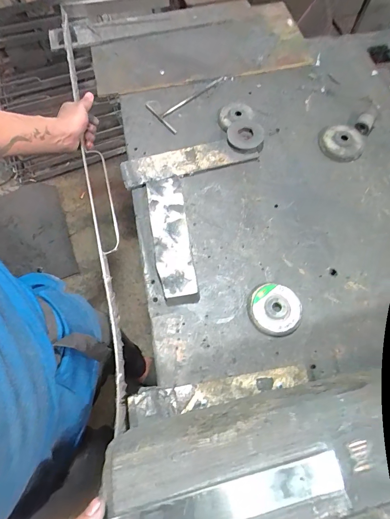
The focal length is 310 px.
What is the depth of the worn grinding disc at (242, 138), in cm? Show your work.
Endpoints: (226, 136), (264, 136)
Physical span ≈ 7.3 cm
Apparent span = 264 − 226 = 38 px
Depth = focal length × physical span / apparent span = 310 × 7.3 / 38 = 59.6 cm
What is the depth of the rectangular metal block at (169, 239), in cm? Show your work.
Endpoints: (161, 180), (180, 297)
Physical span ≈ 20.9 cm
Apparent span = √((180 − 161)² + (297 − 180)²) = 119 px
Depth = focal length × physical span / apparent span = 310 × 20.9 / 119 = 54.4 cm
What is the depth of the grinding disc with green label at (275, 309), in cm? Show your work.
Endpoints: (247, 309), (302, 309)
Physical span ≈ 8.7 cm
Apparent span = 302 − 247 = 55 px
Depth = focal length × physical span / apparent span = 310 × 8.7 / 55 = 49.0 cm
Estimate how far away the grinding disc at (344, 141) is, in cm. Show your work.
Endpoints: (318, 142), (365, 142)
Physical span ≈ 9.3 cm
Apparent span = 365 − 318 = 47 px
Depth = focal length × physical span / apparent span = 310 × 9.3 / 47 = 61.3 cm
